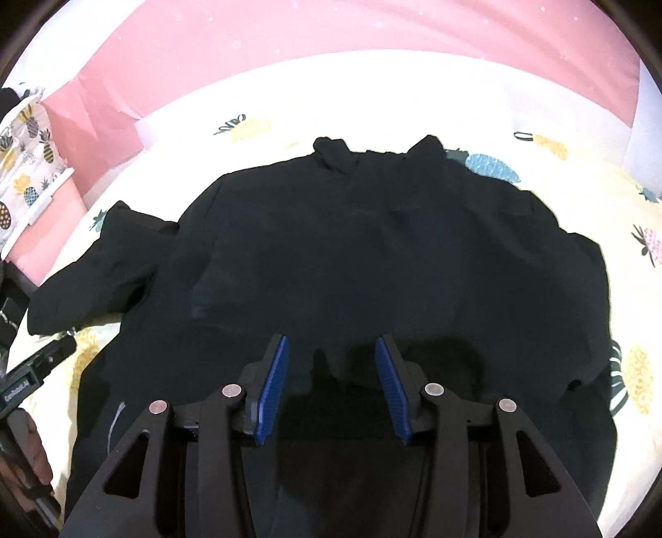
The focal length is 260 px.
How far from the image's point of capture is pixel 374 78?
0.43 m

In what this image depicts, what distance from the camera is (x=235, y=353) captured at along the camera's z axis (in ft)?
0.56

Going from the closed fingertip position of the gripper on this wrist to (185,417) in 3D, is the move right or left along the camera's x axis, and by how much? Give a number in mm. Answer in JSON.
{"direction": "left", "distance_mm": 48}

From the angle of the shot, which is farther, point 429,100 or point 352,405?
point 429,100

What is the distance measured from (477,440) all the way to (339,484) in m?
0.09

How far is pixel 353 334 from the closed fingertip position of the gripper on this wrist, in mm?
47

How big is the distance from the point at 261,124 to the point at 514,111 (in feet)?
1.92

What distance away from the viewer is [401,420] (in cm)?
7.0

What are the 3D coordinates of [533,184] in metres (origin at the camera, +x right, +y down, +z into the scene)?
(0.333, -0.153, 0.295)

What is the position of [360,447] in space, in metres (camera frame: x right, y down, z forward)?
(0.018, 0.100, 0.125)

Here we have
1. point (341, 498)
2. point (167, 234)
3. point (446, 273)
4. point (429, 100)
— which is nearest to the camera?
point (341, 498)

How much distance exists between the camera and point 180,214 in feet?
1.17

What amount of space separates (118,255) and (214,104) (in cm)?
60.8

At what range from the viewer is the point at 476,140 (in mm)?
370

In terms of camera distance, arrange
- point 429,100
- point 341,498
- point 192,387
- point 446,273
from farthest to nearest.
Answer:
point 429,100 > point 446,273 > point 192,387 > point 341,498

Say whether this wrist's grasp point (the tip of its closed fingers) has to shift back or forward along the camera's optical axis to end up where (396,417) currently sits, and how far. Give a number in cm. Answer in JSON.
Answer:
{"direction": "back", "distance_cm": 5.4}

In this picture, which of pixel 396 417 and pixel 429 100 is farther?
pixel 429 100

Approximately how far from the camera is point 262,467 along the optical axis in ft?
0.40

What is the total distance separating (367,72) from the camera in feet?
1.39

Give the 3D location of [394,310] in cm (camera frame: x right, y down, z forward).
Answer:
(4.8, 2.3, 18.1)

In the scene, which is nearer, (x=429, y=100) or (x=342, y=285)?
(x=342, y=285)

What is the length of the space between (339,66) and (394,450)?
65.6 cm

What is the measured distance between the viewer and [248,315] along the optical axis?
0.619 feet

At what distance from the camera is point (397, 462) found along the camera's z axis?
0.383ft

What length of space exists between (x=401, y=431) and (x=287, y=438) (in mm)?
96

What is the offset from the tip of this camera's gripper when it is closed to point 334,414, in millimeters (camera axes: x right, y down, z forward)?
(2, 47, 11)

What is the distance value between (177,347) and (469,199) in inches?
12.30
